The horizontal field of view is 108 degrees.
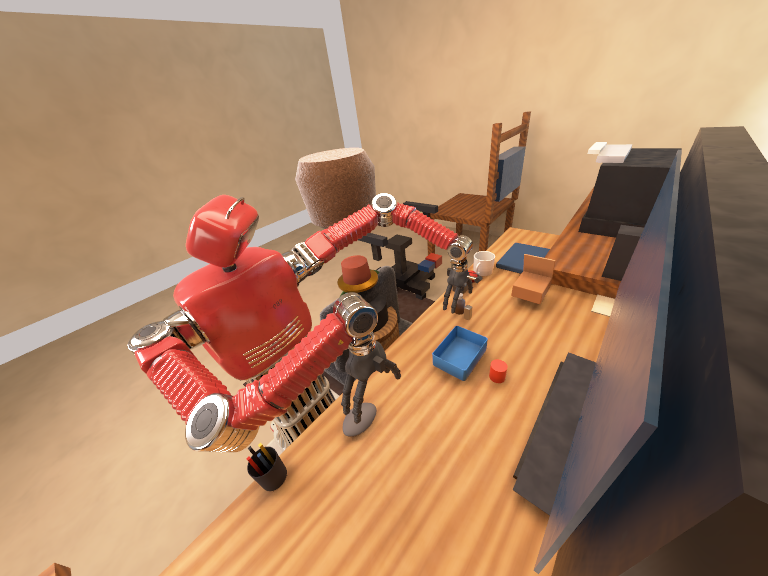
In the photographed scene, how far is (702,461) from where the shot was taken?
0.160 metres

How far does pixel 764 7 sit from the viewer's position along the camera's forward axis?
1.667 m

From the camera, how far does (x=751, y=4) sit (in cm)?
168.8

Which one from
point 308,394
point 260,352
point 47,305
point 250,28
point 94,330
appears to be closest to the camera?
point 260,352

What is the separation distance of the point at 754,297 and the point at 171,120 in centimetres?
487.6

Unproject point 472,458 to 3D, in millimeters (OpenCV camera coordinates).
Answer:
(241, 465, 764)

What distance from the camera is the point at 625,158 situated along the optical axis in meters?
1.380

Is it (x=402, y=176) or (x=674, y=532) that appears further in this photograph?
(x=402, y=176)

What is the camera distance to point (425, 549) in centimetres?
62.5

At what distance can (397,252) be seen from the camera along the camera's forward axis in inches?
102.73

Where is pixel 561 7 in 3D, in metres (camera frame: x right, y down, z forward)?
(1.385, -2.189, 2.186)

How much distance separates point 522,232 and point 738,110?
1.739 metres

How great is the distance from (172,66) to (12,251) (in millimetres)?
2655

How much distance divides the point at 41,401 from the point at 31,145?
2.504 metres

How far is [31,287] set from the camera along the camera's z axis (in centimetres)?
302.7

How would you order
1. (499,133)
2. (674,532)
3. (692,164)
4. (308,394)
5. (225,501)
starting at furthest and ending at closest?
(499,133) > (225,501) > (308,394) > (692,164) > (674,532)

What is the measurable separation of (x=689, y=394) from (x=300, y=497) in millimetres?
839

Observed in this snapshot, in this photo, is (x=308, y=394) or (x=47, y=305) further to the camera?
(x=47, y=305)

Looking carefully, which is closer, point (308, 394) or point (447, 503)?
point (447, 503)

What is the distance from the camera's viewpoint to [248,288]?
809 mm

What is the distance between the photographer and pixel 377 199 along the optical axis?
1.058 m

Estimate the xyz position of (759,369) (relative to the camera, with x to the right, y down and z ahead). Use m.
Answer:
(0.223, 0.048, 0.167)

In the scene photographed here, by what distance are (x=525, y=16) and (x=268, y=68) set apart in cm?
354.6
